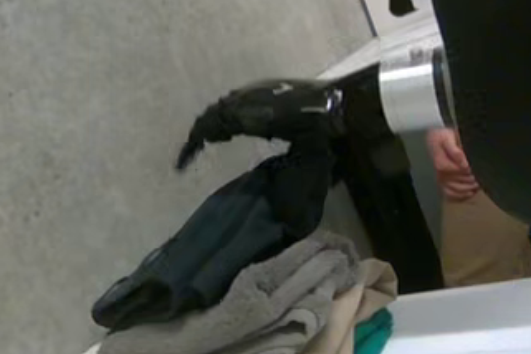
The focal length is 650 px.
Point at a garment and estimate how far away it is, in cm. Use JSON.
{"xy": [265, 210], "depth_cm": 58.2}
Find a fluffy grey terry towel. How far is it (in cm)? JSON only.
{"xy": [270, 288], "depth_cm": 51.5}
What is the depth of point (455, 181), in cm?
123.3
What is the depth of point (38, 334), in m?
0.880
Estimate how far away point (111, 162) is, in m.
1.105
